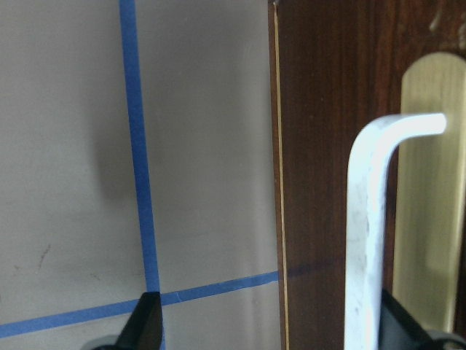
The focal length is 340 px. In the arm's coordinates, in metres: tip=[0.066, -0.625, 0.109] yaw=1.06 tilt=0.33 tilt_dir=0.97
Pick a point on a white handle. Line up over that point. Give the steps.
White handle: at (362, 241)
Going straight down, the gripper lands at: (204, 229)
Error right in the picture ≈ 0.022 m
Error up in the picture ≈ 0.038 m (as if seen from straight overhead; perspective puts the point's pixel below the landing spot)
Picture right, in the arm's axes = (cos(yaw), sin(yaw)) = (cos(1.06), sin(1.06)) = (0.489, 0.872)
Picture up, in the arm's axes = (-sin(yaw), cos(yaw)) = (-0.872, 0.489)
Move = error right × picture right + error up × picture up = 0.022 × (0.489, 0.872) + 0.038 × (-0.872, 0.489) = (-0.022, 0.038) m
Goal = tip + move = (0.066, -0.625) + (-0.022, 0.038) = (0.044, -0.587) m
Distance to move = √((-0.022)² + 0.038²) = 0.044 m
Already lined up (within 0.02 m)? 0.044 ≥ 0.02, so no
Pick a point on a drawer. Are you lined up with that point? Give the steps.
Drawer: at (328, 146)
Going straight down, the gripper lands at: (204, 229)
Error right in the picture ≈ 0.057 m
Error up in the picture ≈ 0.068 m
Picture right, in the arm's axes = (cos(yaw), sin(yaw)) = (cos(1.06), sin(1.06)) = (0.489, 0.872)
Picture up, in the arm's axes = (-sin(yaw), cos(yaw)) = (-0.872, 0.489)
Move = error right × picture right + error up × picture up = 0.057 × (0.489, 0.872) + 0.068 × (-0.872, 0.489) = (-0.031, 0.083) m
Goal = tip + move = (0.066, -0.625) + (-0.031, 0.083) = (0.035, -0.542) m
Distance to move = √((-0.031)² + 0.083²) = 0.089 m
Lined up (within 0.02 m)? 0.089 ≥ 0.02, so no
